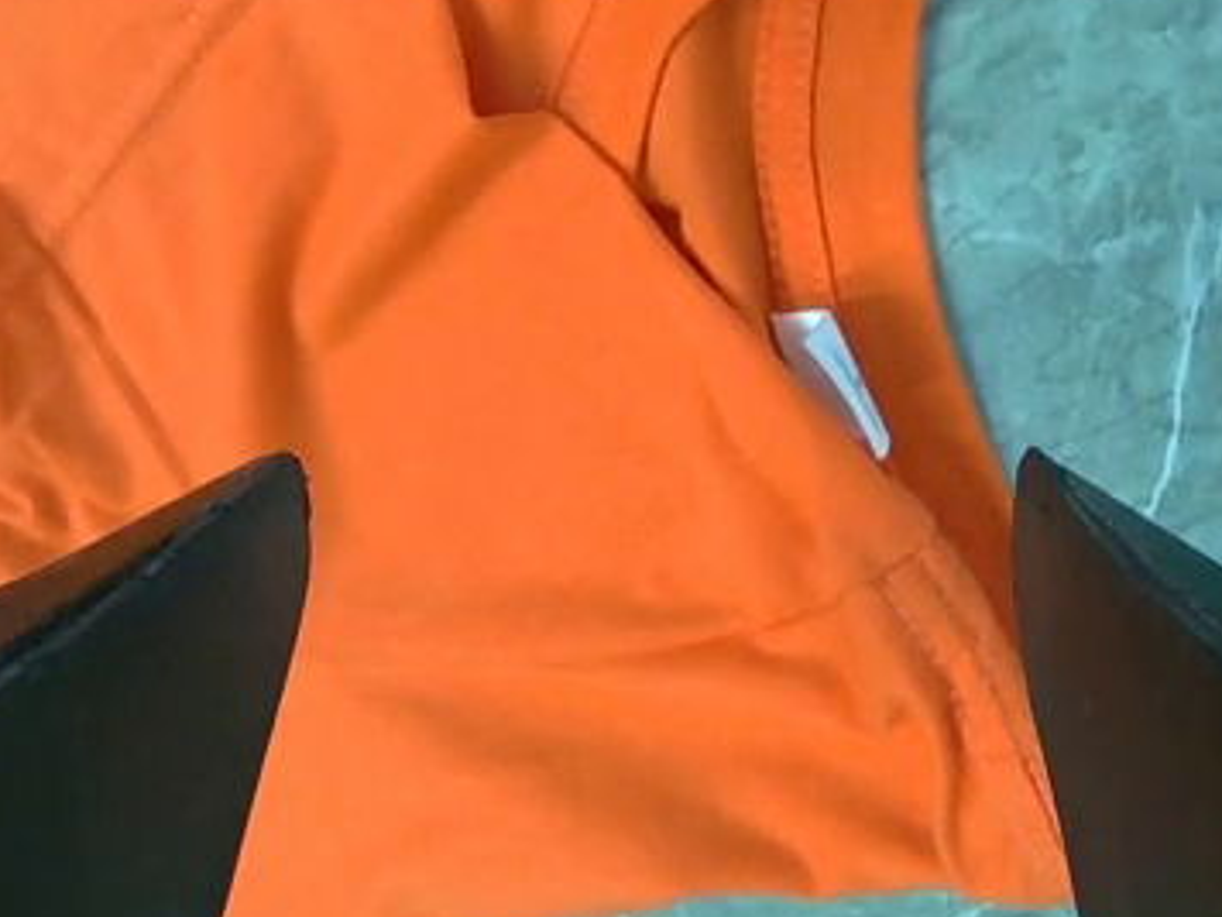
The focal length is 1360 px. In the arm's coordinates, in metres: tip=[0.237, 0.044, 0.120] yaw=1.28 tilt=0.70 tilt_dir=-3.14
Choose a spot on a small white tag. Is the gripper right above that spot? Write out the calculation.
Small white tag: pixel (815, 348)
Going straight down, the gripper lands at: (802, 319)
Offset right in the image ≈ 0.002 m
Offset up in the image ≈ -0.005 m
Image right, in the arm's axes = (cos(yaw), sin(yaw)) = (cos(1.28), sin(1.28)) = (0.287, 0.958)
Image up, in the arm's axes = (-sin(yaw), cos(yaw)) = (-0.958, 0.287)
Move = offset right × image right + offset up × image up = 0.002 × (0.287, 0.958) + (-0.005) × (-0.958, 0.287) = (0.005, 0.000) m
Target = tip + move = (0.237, 0.044) + (0.005, 0.000) = (0.242, 0.044) m
Distance to move = √(0.005² + 0.000²) = 0.005 m
Lined up (within 0.02 m)? 0.005 < 0.02, so yes
